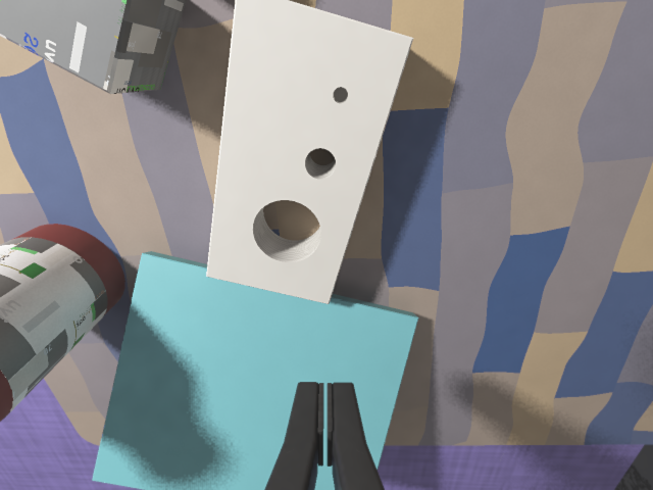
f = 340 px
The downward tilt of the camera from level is 63°.
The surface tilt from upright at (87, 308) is 0°.
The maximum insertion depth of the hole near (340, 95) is 0.6 cm.
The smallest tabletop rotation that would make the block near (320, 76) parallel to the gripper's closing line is 76°.
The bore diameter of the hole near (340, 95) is 0.5 cm.
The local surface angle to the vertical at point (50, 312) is 0°.
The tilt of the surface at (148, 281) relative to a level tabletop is 23°.
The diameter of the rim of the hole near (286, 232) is 2.7 cm.
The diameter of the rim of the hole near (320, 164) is 1.1 cm.
